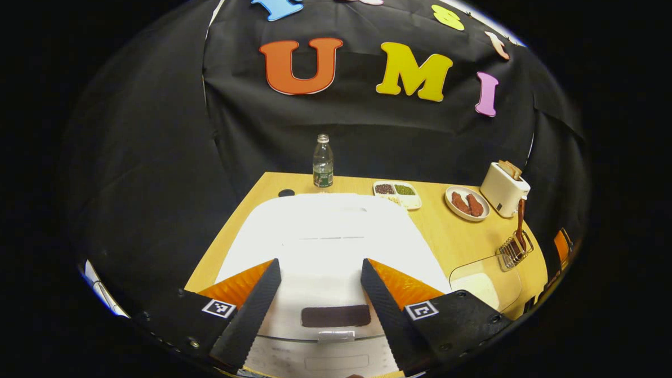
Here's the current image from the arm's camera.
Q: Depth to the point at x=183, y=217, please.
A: Around 0.556 m.
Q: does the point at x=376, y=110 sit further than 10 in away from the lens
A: yep
